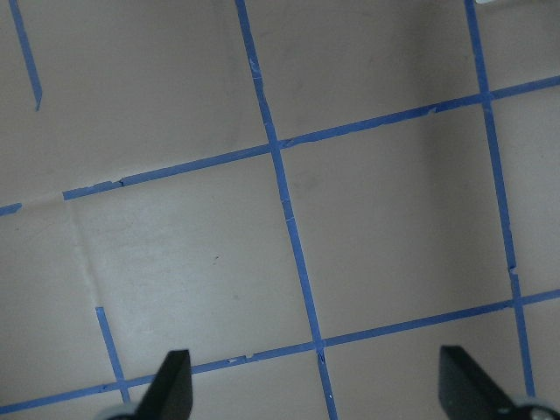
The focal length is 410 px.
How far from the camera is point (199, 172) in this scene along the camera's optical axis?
1.518 feet

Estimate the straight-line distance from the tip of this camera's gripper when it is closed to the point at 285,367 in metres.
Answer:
0.359

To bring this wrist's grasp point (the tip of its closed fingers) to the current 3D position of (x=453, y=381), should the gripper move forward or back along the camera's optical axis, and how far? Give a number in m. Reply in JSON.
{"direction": "back", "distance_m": 0.028}

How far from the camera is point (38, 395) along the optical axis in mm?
505

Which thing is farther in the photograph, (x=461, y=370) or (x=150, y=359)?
(x=150, y=359)

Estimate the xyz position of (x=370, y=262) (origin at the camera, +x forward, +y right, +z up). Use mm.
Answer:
(474, 103, -62)

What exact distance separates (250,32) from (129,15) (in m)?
0.133

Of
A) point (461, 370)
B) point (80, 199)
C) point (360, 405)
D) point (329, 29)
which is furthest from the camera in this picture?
point (360, 405)

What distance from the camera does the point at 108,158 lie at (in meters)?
0.462

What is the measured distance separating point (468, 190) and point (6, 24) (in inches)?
21.46

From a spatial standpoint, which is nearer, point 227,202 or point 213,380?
point 227,202

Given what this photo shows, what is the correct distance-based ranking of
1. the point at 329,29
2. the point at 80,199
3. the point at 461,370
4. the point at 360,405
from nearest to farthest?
the point at 461,370 < the point at 329,29 < the point at 80,199 < the point at 360,405

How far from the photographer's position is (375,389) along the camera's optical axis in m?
0.496

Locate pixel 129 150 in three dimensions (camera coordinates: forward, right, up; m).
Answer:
(0.460, -0.172, 0.067)

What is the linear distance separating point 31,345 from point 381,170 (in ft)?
1.546

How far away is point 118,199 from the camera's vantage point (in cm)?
46.8

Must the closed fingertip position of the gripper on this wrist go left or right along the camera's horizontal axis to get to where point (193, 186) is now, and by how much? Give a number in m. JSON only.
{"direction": "left", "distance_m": 0.112}

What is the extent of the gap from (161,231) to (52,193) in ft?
0.432

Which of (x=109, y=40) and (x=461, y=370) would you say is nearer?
(x=461, y=370)

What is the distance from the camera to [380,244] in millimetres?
471

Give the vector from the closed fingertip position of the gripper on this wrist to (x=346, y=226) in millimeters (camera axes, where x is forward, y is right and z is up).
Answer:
(308, 62, 39)

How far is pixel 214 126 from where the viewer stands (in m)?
0.455

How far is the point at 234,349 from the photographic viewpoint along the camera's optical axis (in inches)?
19.37

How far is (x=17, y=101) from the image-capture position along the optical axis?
1.492ft

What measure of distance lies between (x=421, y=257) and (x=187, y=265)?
0.273 meters

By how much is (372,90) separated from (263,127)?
4.95 inches

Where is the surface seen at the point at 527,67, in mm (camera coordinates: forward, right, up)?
(440, 266, 155)
